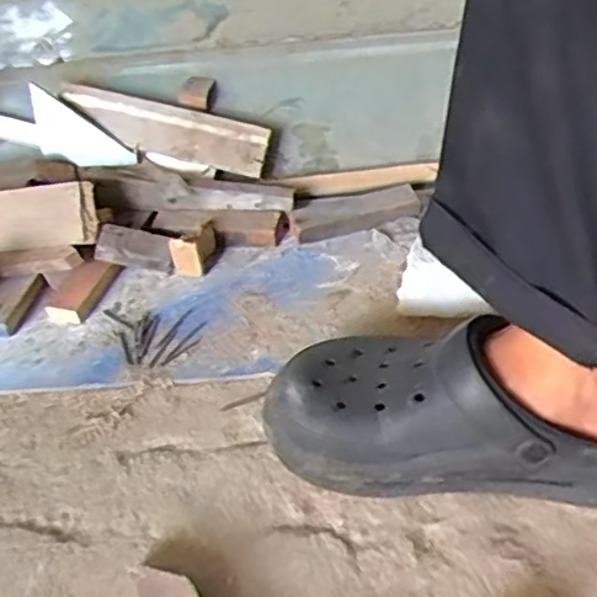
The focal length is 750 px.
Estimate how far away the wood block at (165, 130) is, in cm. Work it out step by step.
Endpoints: (60, 95), (269, 146)
Physical size ≈ 21.8 cm
Size in the image = √((269 − 60)² + (146 − 95)²) = 215 px
Depth = focal length × physical size ÷ size in the image = 750 × 21.8 ÷ 215 = 76.0 cm
